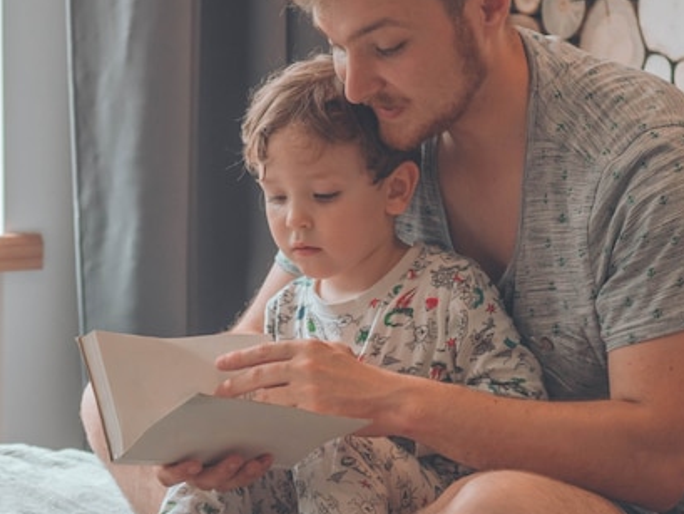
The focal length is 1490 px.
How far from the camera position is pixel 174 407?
1.48 meters

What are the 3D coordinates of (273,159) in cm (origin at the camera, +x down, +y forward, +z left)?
(-12, 180, 8)

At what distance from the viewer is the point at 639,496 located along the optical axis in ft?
5.41

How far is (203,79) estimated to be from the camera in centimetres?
290

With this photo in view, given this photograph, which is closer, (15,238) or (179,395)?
(179,395)

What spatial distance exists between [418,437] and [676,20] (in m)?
1.40

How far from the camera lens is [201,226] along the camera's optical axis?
9.57 feet

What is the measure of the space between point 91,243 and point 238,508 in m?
1.19

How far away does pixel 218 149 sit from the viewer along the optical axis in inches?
115

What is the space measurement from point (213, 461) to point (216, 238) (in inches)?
53.4

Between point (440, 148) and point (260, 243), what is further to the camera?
point (260, 243)

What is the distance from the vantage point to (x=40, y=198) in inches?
114

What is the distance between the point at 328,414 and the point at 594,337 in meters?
0.38

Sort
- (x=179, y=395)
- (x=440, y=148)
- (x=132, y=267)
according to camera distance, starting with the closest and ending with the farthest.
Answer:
(x=179, y=395), (x=440, y=148), (x=132, y=267)

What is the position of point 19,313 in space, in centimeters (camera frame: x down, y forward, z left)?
(11, 291, 63)

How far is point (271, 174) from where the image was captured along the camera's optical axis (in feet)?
5.94

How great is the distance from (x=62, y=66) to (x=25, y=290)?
0.44 meters

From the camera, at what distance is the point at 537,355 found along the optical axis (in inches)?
70.7

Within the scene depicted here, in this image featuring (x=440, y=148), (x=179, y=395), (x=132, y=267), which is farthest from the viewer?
(x=132, y=267)

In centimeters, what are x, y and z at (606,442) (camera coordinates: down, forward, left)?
(20, 160, -29)

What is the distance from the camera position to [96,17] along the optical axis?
9.08 feet

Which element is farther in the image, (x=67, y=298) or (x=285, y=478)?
(x=67, y=298)

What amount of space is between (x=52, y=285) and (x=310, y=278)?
112cm
